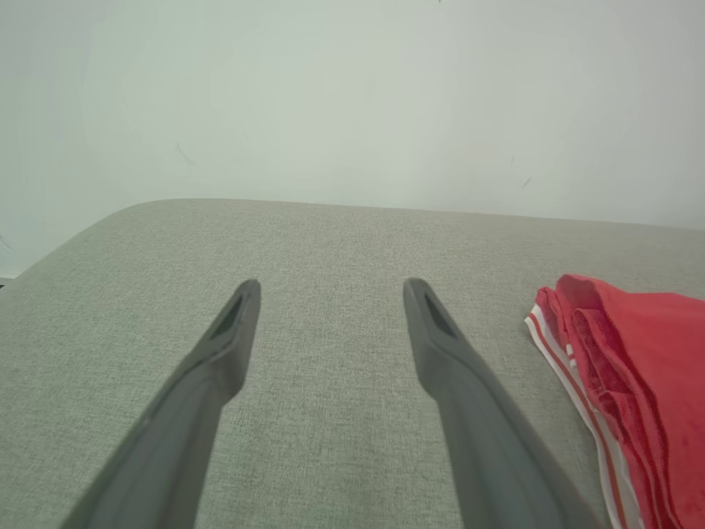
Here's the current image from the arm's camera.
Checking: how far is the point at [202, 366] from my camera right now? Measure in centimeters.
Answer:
About 7 centimeters.
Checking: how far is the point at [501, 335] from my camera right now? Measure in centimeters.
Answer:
About 27 centimeters.
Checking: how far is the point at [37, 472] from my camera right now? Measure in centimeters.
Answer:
About 17 centimeters.
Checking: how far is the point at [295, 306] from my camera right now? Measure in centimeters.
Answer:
About 28 centimeters.
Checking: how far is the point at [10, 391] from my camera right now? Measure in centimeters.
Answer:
About 21 centimeters.
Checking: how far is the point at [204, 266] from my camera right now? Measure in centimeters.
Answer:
About 33 centimeters.
